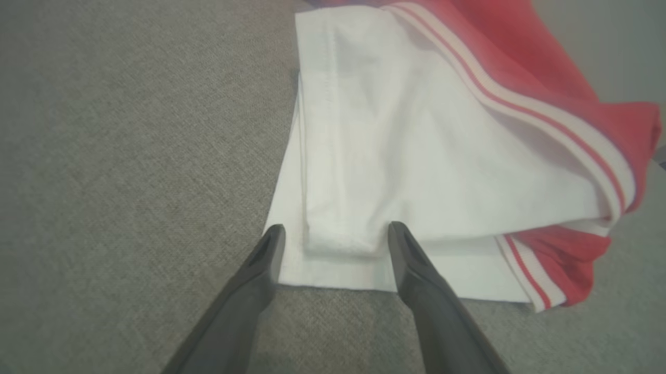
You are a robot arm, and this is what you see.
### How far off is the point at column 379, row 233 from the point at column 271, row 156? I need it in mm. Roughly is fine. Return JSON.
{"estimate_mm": 61}

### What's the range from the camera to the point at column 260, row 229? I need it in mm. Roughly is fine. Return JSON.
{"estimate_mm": 106}

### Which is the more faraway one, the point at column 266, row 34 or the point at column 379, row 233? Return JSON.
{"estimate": "point at column 266, row 34"}

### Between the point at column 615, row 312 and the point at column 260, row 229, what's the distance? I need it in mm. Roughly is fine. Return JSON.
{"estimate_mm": 177}

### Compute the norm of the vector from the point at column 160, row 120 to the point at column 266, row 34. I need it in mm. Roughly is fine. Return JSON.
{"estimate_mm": 85}

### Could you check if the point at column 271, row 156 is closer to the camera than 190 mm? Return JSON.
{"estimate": true}

